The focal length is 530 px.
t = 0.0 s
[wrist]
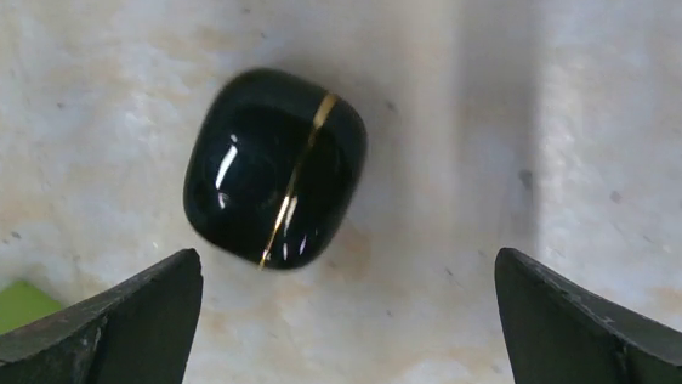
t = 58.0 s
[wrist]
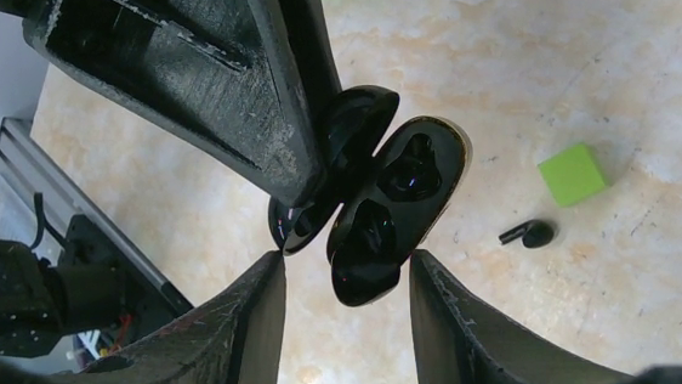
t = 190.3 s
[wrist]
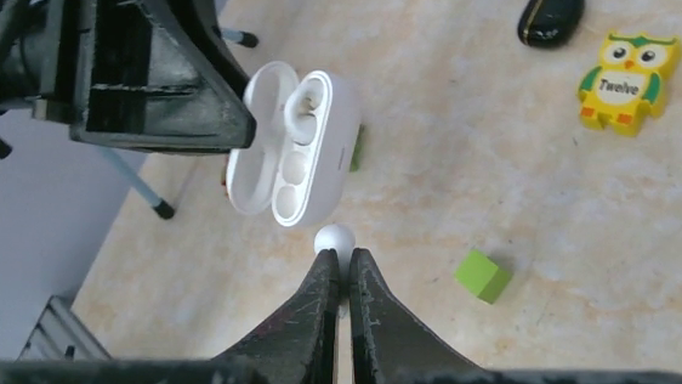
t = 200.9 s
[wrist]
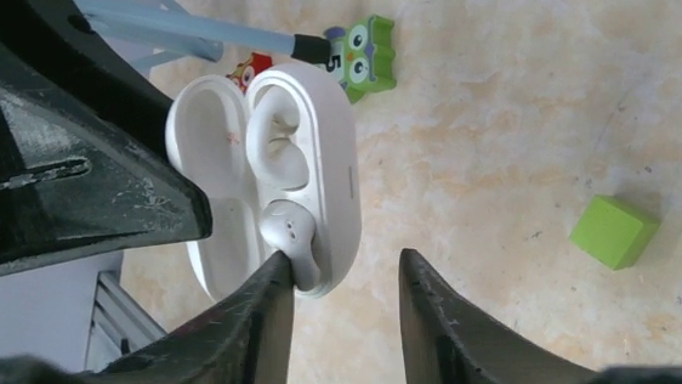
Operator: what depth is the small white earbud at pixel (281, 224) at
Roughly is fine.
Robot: 5 inches
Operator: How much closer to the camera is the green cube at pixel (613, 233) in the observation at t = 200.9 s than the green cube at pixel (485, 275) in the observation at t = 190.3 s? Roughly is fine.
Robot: 5 inches
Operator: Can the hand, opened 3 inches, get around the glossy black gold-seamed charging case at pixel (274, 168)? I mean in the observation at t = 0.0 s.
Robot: yep
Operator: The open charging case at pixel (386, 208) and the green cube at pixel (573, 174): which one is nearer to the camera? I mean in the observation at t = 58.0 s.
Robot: the open charging case
